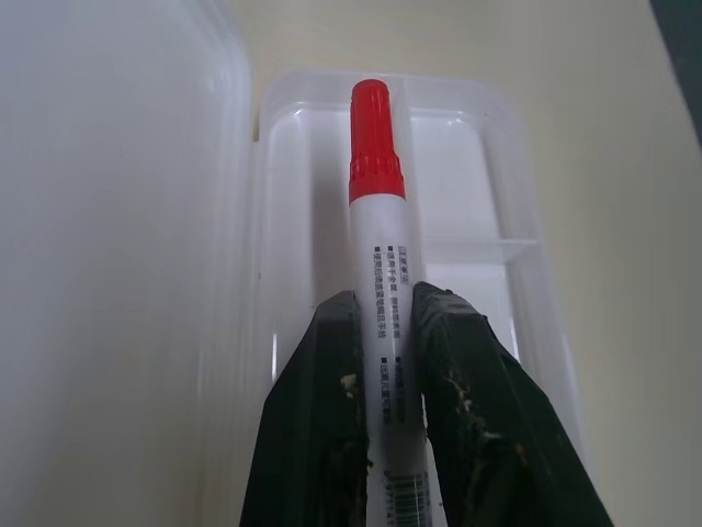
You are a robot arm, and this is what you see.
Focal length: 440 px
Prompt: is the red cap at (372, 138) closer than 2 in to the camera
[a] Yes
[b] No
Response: [b]

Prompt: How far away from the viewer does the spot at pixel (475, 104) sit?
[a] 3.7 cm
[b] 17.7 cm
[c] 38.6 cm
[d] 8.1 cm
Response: [b]

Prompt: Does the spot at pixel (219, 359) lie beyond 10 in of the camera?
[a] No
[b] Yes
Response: [a]

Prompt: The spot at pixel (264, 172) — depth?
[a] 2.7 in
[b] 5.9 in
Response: [b]

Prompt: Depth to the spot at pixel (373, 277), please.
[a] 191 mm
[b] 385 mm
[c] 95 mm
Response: [c]

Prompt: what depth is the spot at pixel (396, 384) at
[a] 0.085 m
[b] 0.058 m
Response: [a]

